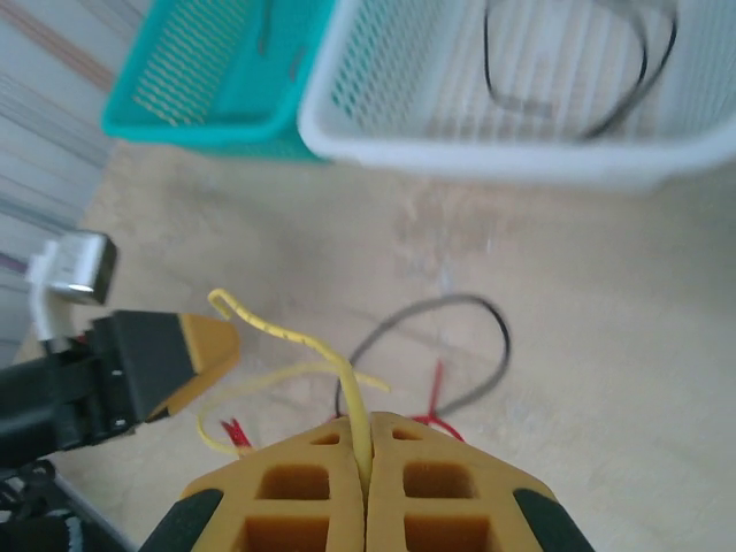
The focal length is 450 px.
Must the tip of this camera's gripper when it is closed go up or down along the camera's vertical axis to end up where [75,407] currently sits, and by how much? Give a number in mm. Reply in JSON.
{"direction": "down", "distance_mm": 35}

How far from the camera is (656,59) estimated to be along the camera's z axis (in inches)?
12.43

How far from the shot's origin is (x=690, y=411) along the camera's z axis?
0.25 m

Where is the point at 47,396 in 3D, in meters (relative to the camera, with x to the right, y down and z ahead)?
(-0.167, 0.065, 0.236)

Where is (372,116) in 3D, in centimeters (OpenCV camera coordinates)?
(0.5, -12.5, 36.1)

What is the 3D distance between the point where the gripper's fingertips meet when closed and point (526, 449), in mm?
231

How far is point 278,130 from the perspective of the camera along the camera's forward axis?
1.095ft

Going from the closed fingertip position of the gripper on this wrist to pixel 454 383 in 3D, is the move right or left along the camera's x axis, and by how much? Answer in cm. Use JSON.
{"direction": "right", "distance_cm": 6.3}

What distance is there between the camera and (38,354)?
1.875 ft

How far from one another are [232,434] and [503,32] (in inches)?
16.43

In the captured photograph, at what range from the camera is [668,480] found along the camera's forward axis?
9.82 inches

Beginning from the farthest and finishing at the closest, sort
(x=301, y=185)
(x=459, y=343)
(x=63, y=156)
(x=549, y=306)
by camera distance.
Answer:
(x=63, y=156) → (x=301, y=185) → (x=459, y=343) → (x=549, y=306)

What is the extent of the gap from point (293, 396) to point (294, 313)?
0.235ft

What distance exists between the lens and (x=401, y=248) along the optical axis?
0.37 metres

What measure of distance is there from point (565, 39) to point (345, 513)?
0.40 metres

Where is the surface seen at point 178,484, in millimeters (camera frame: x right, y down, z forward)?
(-168, 190, 405)

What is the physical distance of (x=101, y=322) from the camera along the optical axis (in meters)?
0.24

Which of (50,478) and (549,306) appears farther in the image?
(50,478)

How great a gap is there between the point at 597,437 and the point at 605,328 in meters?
0.07

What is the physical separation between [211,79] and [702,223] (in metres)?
0.51

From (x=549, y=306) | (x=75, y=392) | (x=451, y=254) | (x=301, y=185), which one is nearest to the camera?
(x=75, y=392)

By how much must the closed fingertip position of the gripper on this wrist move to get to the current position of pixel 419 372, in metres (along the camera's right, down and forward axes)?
(0.039, 0.039, 0.241)

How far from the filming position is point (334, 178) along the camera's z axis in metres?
0.43

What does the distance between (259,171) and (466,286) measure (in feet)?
0.87

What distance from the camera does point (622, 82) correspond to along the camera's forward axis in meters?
0.32

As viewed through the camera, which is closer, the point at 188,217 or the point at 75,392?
the point at 75,392

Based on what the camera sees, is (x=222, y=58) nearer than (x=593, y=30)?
No
